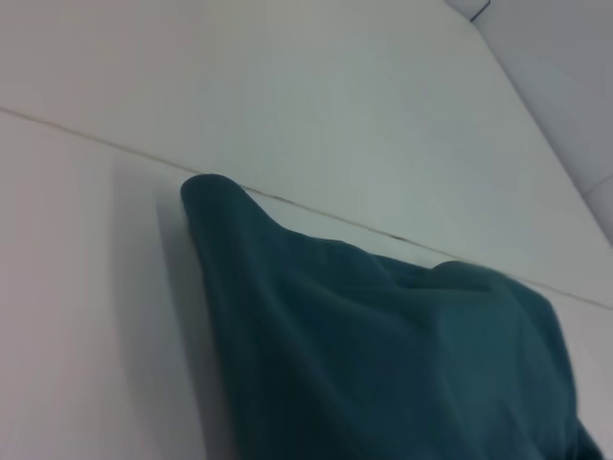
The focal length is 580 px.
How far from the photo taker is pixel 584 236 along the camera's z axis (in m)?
0.723

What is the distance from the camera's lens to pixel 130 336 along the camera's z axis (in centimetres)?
23.4

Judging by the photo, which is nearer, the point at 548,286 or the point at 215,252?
the point at 215,252

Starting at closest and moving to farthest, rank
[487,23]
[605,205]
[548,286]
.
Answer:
1. [548,286]
2. [605,205]
3. [487,23]

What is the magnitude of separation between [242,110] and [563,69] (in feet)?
2.258

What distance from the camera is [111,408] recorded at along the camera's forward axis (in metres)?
0.212

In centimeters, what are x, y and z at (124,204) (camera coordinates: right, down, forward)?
(-8.2, -1.4, 27.3)

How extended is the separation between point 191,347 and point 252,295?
3.5 centimetres

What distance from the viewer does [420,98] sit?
62.6 cm

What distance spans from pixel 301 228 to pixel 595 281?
443 millimetres

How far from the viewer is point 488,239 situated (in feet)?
1.718

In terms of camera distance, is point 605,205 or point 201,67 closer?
point 201,67

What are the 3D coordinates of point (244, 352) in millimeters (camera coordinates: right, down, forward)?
(-23, 48, 238)

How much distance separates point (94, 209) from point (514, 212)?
18.44 inches

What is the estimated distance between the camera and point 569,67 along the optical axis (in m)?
0.885

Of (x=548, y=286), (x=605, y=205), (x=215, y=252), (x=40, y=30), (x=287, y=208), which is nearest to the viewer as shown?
(x=215, y=252)

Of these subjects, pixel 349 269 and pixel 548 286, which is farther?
pixel 548 286

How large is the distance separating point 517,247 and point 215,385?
0.395 metres

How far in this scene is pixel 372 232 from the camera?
40.1 centimetres

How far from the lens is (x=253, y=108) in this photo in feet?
1.299

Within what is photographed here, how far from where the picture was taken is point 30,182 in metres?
0.246

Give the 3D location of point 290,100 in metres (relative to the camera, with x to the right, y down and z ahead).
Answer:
(-0.007, -0.101, 0.438)

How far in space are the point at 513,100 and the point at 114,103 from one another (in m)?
0.740
